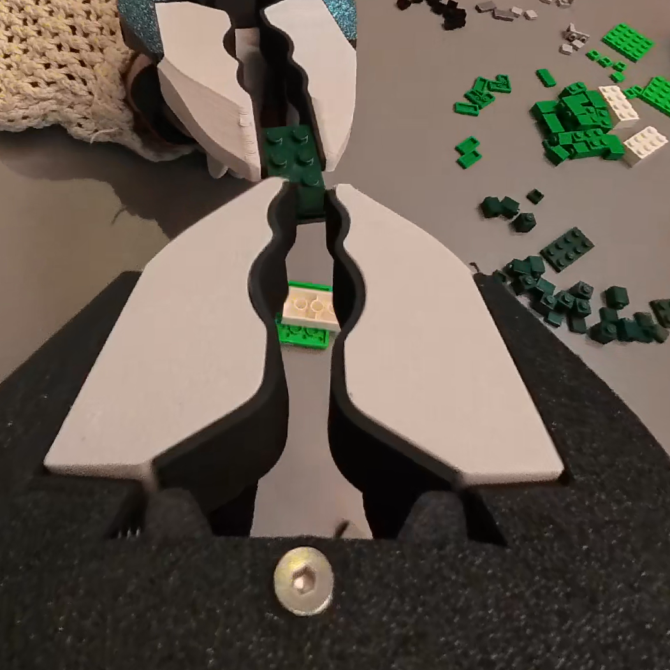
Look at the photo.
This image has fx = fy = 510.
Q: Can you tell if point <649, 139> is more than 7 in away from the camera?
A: yes
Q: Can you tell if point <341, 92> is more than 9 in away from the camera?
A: no
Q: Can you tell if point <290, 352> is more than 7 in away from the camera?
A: yes
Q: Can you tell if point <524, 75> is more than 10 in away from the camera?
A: yes
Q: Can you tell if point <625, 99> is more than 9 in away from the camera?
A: yes
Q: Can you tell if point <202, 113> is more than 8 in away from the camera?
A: no
